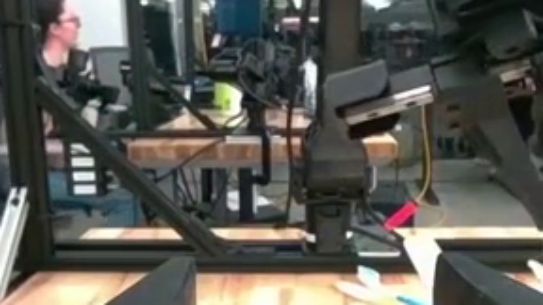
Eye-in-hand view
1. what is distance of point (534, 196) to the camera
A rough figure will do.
0.28 m
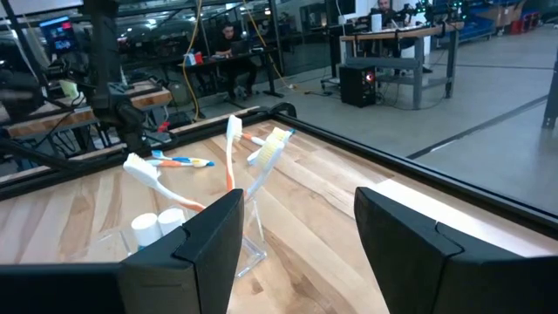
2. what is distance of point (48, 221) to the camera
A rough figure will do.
0.48 m
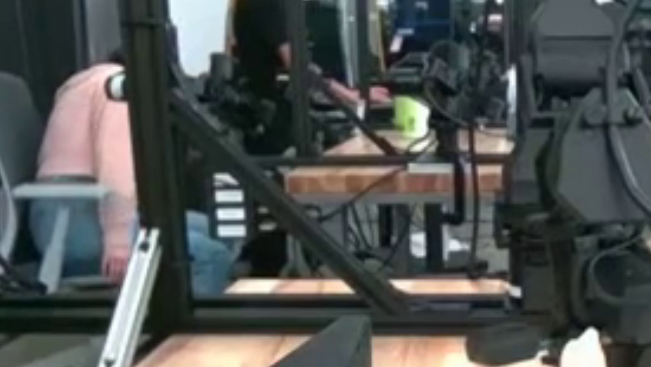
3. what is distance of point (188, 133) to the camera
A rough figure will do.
0.76 m
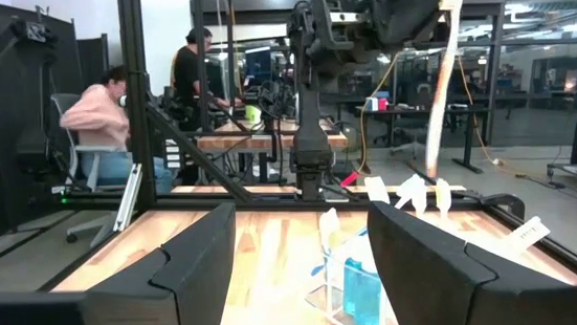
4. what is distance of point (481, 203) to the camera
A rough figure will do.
0.72 m
